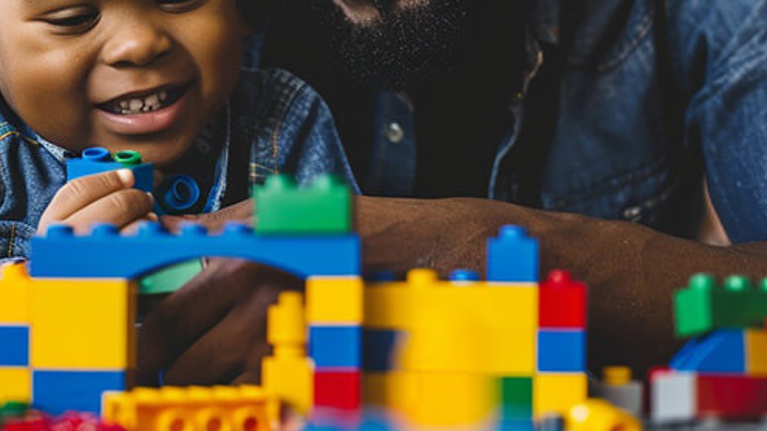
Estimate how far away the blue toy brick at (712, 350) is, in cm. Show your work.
Edge pixels: (669, 363), (745, 363)
Actual span: about 3.3 cm
Apparent span = 745 - 669 = 76 px
Focal length: about 1450 px
Depth = focal length * actual span / apparent span = 1450 * 3.3 / 76 = 63.0 cm
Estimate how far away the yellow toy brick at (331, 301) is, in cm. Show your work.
Edge pixels: (305, 300), (364, 300)
Actual span: about 2.6 cm
Apparent span = 364 - 305 = 59 px
Depth = focal length * actual span / apparent span = 1450 * 2.6 / 59 = 63.9 cm
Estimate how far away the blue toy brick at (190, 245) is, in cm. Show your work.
Edge pixels: (26, 249), (360, 249)
Actual span: about 15.2 cm
Apparent span = 360 - 26 = 334 px
Depth = focal length * actual span / apparent span = 1450 * 15.2 / 334 = 66.0 cm
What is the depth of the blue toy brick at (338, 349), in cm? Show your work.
Edge pixels: (307, 347), (362, 347)
Actual span: about 2.3 cm
Apparent span = 362 - 307 = 55 px
Depth = focal length * actual span / apparent span = 1450 * 2.3 / 55 = 60.6 cm
